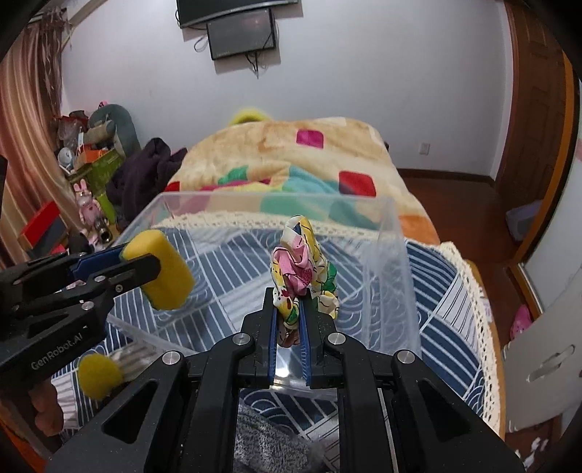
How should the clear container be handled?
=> Grip its rim gently and keep it level.
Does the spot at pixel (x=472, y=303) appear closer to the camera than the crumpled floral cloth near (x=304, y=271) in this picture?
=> no
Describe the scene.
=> A black robot gripper reaches over a large transparent bin on a striped, patterned cover, with a colourful crumpled cloth at its tips. Another black robot arm on the left is by a yellow object. Behind are a colourful patterned fabric, a pale wall, a curtain and a wooden doorway.
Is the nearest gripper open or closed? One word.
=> Closed
